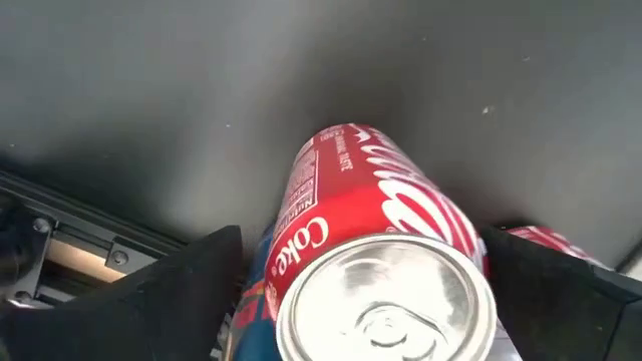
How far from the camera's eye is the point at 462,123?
18.4 centimetres

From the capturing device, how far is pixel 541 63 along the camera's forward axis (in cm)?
17.3

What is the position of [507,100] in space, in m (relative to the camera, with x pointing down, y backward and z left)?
(-0.046, -0.180, -0.102)

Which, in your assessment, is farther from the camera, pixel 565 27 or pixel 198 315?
pixel 565 27

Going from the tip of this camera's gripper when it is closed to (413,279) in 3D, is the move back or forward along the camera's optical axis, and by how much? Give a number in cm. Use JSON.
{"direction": "back", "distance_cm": 3.0}

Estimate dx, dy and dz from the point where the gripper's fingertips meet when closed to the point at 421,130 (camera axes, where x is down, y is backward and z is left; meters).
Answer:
(-0.049, -0.076, -0.046)

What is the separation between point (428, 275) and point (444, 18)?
143 mm

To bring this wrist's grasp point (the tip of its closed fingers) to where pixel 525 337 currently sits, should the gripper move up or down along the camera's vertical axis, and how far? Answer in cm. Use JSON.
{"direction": "down", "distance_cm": 2.0}

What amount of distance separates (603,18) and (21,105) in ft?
1.044

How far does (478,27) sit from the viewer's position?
0.548 feet

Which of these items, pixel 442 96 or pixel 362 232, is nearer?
pixel 362 232

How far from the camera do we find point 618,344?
58mm

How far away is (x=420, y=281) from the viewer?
8.0 centimetres

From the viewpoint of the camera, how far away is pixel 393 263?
3.09 inches

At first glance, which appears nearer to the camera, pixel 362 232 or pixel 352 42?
pixel 362 232

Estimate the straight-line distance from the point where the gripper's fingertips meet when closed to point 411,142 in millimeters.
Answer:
98

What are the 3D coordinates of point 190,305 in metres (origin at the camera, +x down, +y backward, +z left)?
(0.028, -0.076, 0.031)

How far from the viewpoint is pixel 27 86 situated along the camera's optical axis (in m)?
0.179

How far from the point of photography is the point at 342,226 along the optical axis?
8.0cm

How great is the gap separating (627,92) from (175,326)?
0.792ft

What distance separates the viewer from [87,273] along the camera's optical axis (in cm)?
21.6

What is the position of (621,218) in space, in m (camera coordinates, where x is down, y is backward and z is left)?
(0.022, -0.204, -0.189)

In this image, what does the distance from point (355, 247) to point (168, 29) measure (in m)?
0.160

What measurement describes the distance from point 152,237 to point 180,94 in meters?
0.090

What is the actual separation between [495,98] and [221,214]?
17.5 cm
